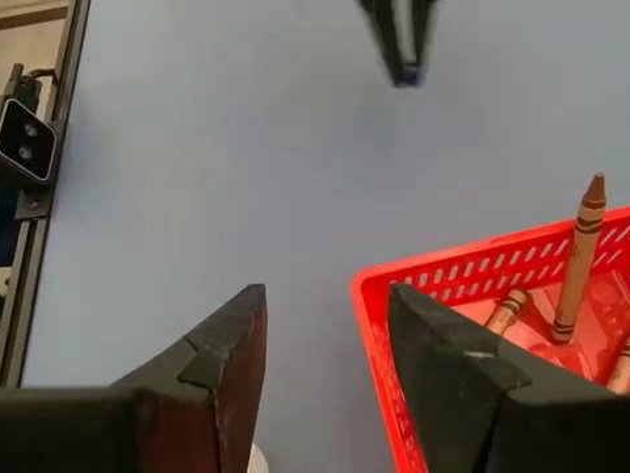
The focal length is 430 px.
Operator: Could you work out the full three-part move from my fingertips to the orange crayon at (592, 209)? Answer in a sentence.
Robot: Move the gripper 4 in to the right, 0 in up and 2 in forward.
